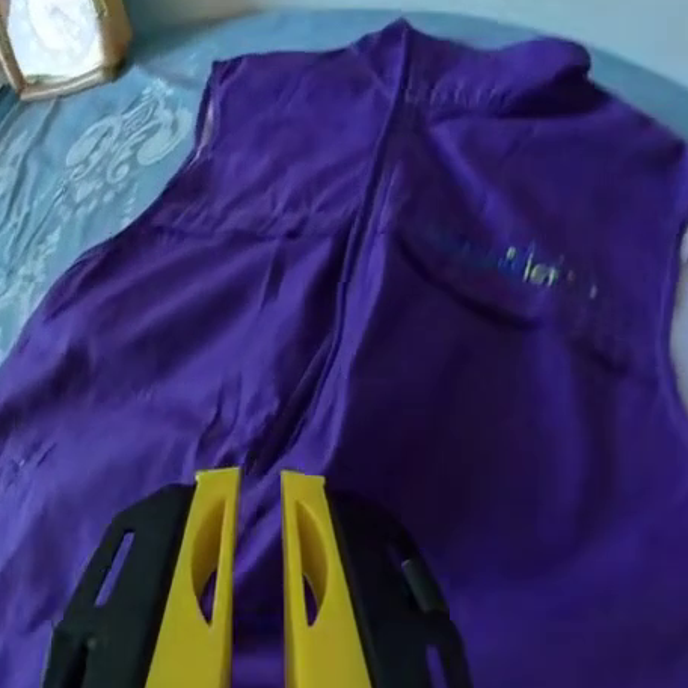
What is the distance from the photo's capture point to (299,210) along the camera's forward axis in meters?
0.371

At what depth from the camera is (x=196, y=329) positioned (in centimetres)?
33.6

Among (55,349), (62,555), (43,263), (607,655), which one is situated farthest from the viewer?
(43,263)

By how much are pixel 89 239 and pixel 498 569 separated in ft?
1.755

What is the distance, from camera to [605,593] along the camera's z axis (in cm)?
20.5

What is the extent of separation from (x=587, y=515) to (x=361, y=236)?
0.793 ft

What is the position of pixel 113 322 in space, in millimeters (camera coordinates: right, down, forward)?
(-199, -29, 345)

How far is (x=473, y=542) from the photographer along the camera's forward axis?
0.235m

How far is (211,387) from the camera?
30.7cm

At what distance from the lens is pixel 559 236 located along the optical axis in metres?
0.320

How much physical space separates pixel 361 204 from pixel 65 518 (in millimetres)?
348

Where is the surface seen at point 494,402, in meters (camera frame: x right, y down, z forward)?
(0.099, 0.033, 0.274)

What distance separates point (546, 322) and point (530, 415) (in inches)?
2.85

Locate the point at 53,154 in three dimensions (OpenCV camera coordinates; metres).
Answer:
(-0.465, -0.367, 0.611)

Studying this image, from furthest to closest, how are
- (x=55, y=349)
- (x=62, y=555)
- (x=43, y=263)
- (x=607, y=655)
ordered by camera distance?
(x=43, y=263)
(x=55, y=349)
(x=62, y=555)
(x=607, y=655)

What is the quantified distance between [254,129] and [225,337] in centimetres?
27.1

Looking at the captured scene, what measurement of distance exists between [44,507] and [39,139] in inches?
29.30

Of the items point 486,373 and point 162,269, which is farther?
point 162,269

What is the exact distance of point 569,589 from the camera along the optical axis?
0.210m

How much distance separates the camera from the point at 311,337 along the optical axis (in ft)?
0.968

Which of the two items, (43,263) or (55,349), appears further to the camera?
(43,263)

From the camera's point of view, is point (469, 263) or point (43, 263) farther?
point (43, 263)

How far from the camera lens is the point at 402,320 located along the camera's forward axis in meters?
0.283
